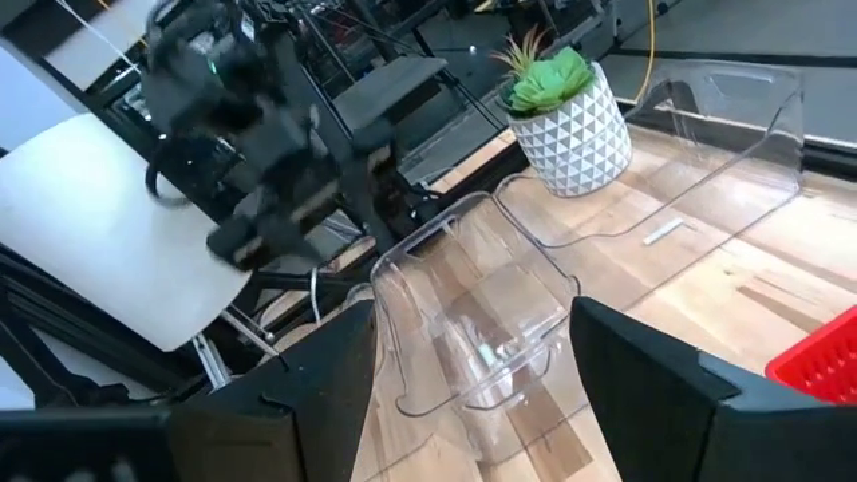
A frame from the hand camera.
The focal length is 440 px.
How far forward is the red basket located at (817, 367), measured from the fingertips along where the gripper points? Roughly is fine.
112mm
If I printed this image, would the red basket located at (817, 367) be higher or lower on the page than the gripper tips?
Lower
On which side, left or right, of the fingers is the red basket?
Right
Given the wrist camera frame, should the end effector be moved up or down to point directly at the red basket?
Down
